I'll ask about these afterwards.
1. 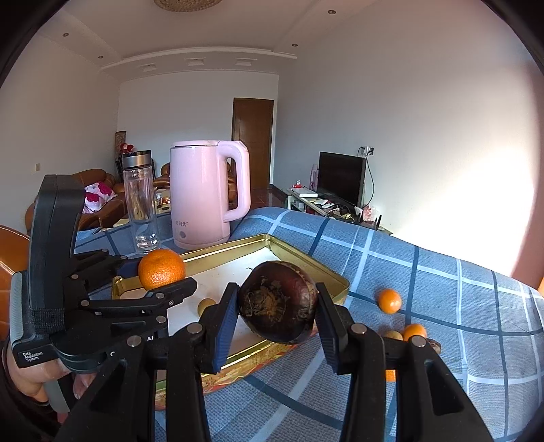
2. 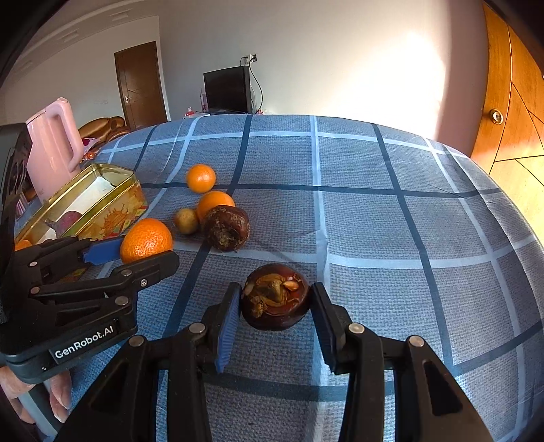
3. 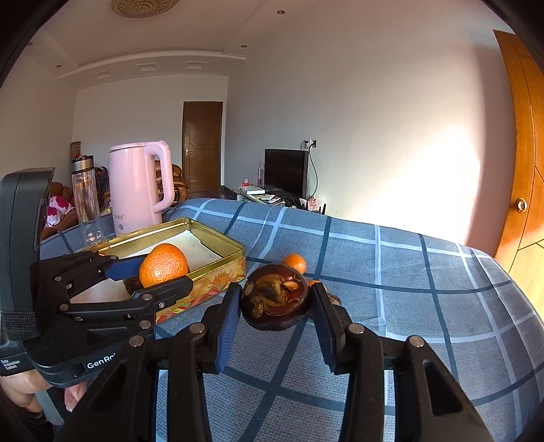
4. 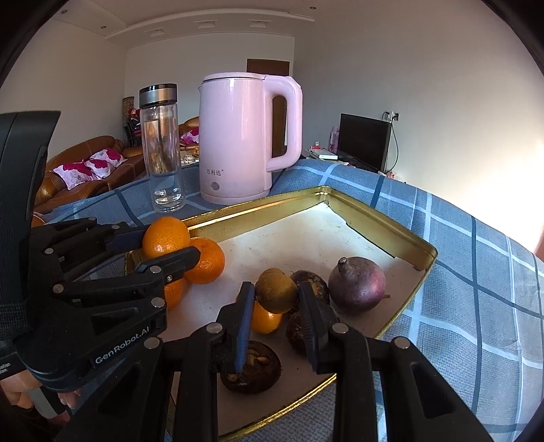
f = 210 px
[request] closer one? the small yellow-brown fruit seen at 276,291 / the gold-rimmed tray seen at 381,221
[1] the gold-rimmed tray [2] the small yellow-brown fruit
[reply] 2
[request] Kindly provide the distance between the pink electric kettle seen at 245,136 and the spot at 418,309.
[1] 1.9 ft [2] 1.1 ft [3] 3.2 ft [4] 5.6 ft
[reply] 2
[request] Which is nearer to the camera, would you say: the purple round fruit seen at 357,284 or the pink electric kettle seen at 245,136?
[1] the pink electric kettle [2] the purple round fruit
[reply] 2
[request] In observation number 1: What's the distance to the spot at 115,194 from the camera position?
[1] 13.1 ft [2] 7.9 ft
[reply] 2
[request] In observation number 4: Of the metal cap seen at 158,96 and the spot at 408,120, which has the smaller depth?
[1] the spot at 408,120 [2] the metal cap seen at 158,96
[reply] 2
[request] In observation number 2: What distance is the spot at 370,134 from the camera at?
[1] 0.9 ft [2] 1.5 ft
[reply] 1
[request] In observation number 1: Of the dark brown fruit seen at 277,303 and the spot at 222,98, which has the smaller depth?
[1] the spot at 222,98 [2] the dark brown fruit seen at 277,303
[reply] 2
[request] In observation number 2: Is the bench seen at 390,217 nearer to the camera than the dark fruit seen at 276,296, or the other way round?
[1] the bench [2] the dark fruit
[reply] 2
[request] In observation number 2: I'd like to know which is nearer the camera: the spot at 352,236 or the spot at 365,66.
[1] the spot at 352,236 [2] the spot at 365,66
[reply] 1
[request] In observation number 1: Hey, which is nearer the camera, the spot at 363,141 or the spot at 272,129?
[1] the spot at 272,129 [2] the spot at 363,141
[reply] 2
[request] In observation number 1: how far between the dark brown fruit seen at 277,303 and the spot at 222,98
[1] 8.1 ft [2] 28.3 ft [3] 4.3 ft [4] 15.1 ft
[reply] 4
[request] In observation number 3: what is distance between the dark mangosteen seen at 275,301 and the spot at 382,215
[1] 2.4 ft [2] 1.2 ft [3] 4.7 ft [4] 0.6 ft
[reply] 3
